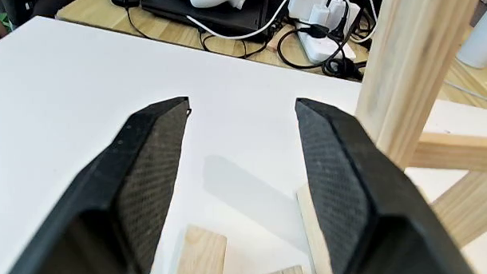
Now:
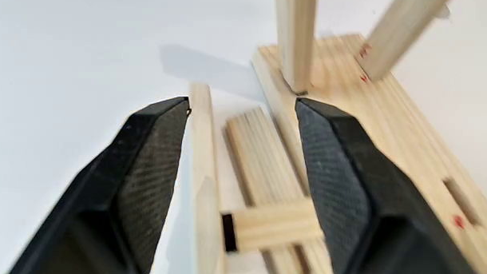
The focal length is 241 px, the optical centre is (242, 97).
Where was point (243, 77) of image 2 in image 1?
[286, 212]
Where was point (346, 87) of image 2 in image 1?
hidden
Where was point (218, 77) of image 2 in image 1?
[258, 206]
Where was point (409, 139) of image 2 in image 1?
out of view
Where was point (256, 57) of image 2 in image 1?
[303, 193]
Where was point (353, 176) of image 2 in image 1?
on the gripper
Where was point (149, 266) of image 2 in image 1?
on the gripper
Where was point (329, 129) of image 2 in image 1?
on the gripper
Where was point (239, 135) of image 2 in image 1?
out of view
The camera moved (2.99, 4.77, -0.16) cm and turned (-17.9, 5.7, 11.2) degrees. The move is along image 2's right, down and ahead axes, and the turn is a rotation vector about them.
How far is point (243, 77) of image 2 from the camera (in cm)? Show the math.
In image 1: (286, 212)
Lens distortion: small
Without the rotation = (286, 212) rotated by (17.9, -5.7, -11.2) degrees = (271, 121)
Parallax in y = 121 − 77 = 44 px
Pixels from centre = 121 − 97 = 24 px
Depth = (focal length × move down − pixels from centre × move ahead) ÷ parallax = (241 × 4.77 − 24 × (-0.16)) ÷ 44 = (1149.57 − (-3.84)) ÷ 44 = 1153.41 ÷ 44 = 26.2 cm
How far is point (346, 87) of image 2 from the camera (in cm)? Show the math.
In image 1: hidden, so can't triangulate
Estimated depth ≈ 24.2 cm
